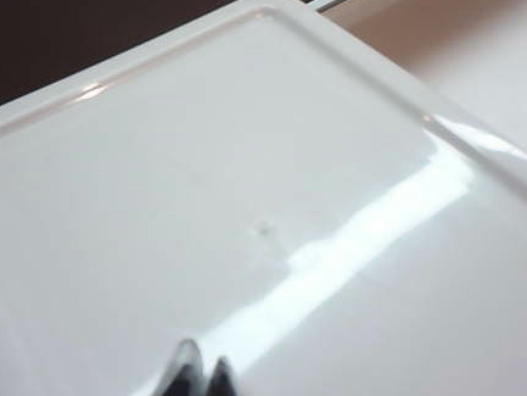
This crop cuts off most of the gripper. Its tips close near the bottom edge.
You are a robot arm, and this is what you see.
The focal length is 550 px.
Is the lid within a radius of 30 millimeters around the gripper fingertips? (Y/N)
N

